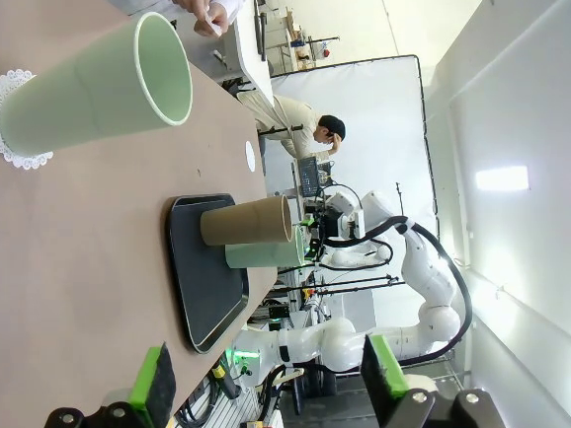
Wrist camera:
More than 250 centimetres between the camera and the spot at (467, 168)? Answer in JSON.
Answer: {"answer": true}
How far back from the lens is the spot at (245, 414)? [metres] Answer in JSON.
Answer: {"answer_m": 1.05}
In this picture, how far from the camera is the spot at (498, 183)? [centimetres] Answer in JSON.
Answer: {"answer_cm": 296}
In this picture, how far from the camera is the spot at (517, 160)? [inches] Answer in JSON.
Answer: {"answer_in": 102}
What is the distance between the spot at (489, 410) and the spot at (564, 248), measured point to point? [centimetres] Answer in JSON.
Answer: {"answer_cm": 276}
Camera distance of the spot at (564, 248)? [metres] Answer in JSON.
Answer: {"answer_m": 2.02}
